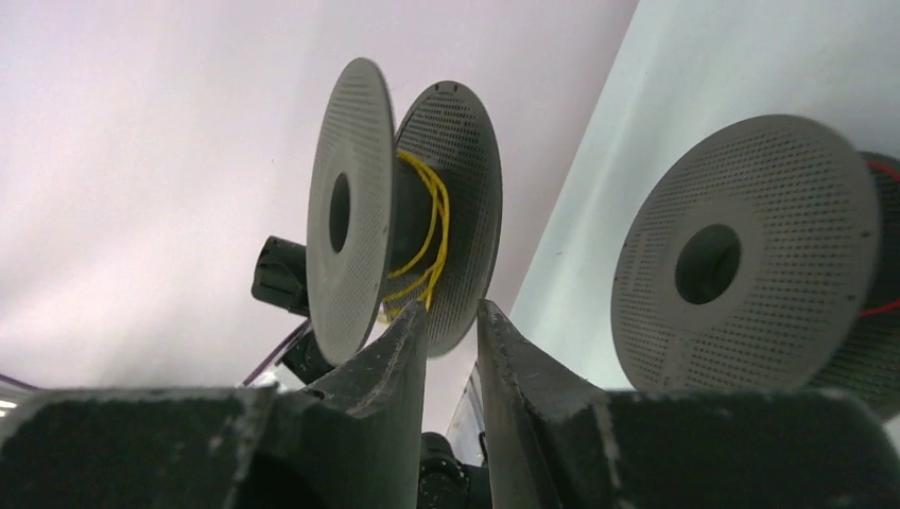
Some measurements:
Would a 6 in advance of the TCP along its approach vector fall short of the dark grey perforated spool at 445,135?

yes

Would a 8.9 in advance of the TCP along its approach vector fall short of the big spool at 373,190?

no

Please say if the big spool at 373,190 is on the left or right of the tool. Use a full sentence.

The big spool at 373,190 lies to the gripper's left.

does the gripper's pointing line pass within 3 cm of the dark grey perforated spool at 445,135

no

